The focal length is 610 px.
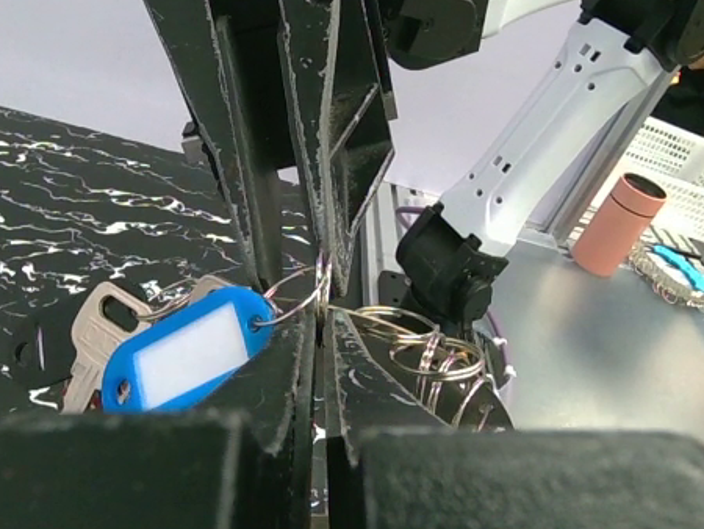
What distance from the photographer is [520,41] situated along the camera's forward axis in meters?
0.762

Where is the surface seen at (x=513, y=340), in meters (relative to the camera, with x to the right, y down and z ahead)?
(0.179, 0.084, 0.685)

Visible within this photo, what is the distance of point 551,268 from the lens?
2.731ft

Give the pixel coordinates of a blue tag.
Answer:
(186, 352)

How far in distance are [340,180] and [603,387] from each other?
0.593 metres

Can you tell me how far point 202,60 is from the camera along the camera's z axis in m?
0.165

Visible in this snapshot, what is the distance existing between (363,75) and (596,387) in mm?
578

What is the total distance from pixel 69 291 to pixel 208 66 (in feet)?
1.428

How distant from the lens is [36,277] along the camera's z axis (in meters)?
0.534

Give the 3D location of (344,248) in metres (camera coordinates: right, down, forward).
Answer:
(-0.002, -0.004, 0.160)

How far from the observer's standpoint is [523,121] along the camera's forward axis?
504 mm

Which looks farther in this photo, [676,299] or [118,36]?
[676,299]

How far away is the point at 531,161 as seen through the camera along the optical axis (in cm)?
50.2

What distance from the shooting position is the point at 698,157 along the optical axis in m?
1.197

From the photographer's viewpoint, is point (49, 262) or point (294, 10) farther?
point (49, 262)

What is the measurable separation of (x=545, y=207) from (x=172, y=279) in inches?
21.92

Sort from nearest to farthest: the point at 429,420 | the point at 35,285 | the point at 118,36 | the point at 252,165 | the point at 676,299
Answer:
the point at 429,420 → the point at 252,165 → the point at 35,285 → the point at 118,36 → the point at 676,299

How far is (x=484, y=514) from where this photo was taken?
0.037 meters
